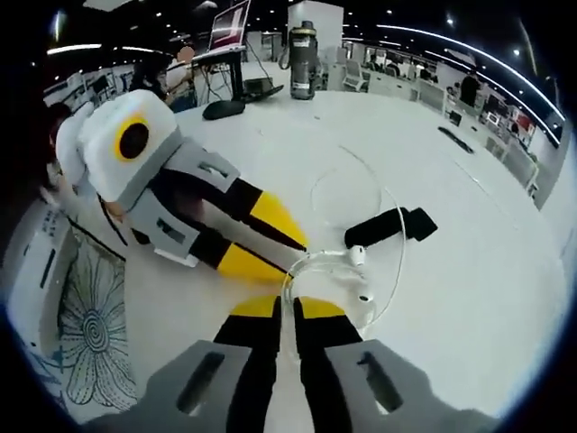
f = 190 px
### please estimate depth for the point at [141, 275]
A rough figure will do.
Maybe 13 cm.

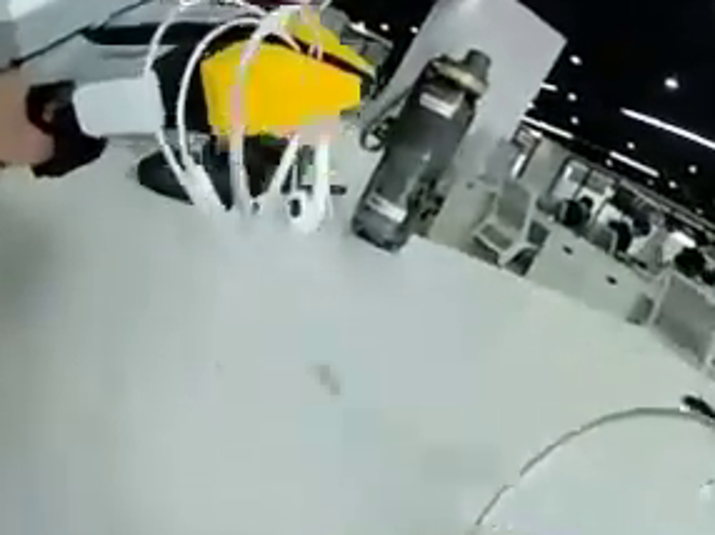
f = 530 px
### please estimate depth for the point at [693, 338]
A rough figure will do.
Maybe 206 cm.

